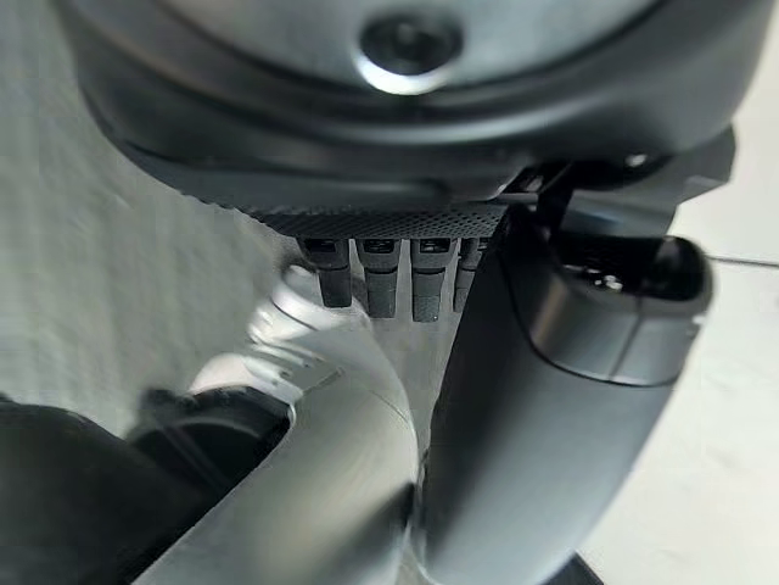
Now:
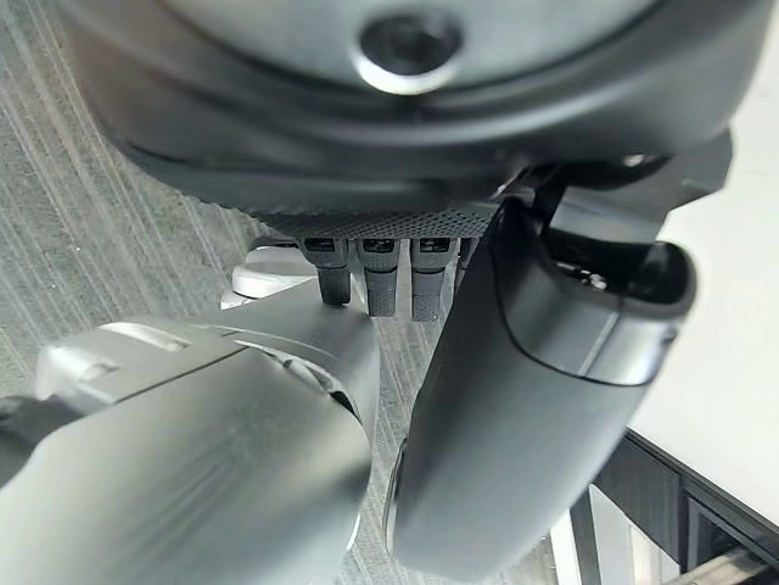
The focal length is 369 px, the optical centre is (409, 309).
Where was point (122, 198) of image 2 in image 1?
hidden
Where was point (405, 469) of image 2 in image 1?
on the gripper
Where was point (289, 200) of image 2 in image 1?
on the gripper
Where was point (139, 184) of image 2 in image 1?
hidden
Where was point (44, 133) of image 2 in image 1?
hidden
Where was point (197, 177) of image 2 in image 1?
on the gripper
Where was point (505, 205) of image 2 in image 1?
on the gripper
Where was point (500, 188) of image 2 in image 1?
on the gripper
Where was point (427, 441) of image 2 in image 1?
on the gripper
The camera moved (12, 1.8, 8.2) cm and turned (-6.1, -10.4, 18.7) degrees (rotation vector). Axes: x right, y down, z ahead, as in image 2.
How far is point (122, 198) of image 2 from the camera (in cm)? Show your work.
Same point in image 1: hidden, so can't triangulate
Depth ≈ 50.2 cm
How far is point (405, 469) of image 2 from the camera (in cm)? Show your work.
Same point in image 1: it moves with the camera, so can't triangulate
Depth ≈ 8.3 cm
